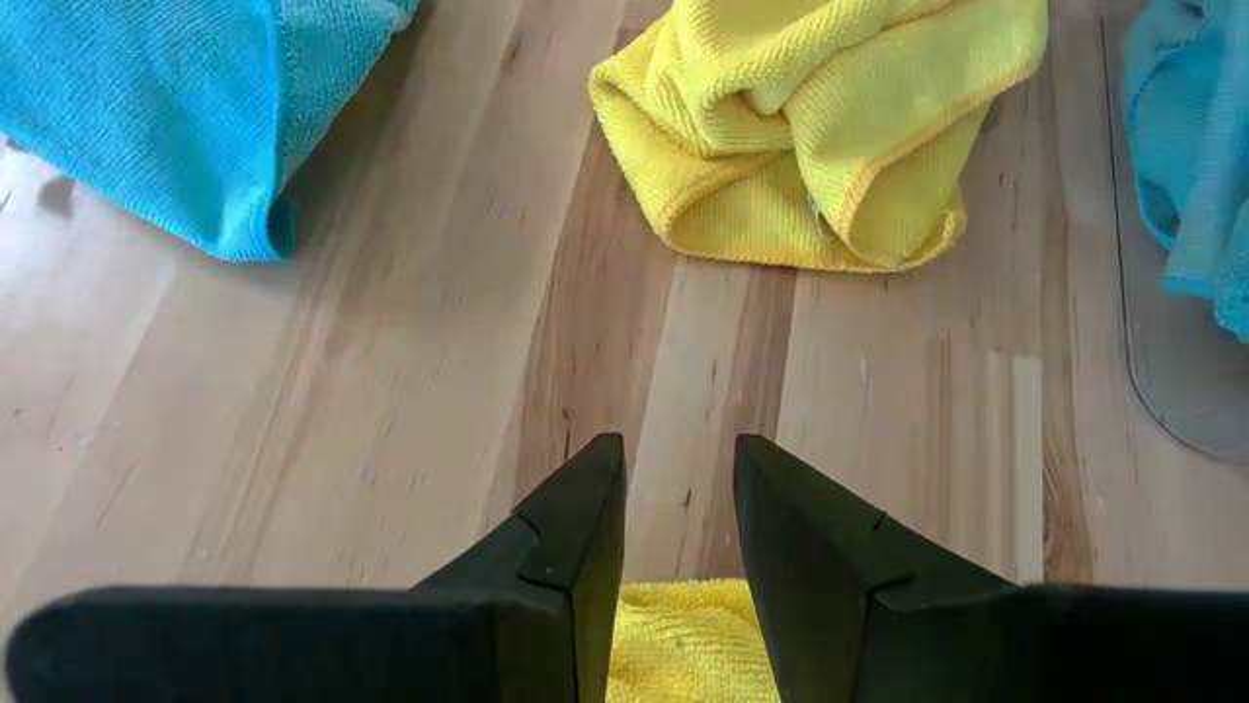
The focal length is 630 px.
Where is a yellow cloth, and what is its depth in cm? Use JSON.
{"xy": [773, 100], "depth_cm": 20.7}
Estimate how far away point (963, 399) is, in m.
0.214
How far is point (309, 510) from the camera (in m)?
0.200
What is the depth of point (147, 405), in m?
0.211
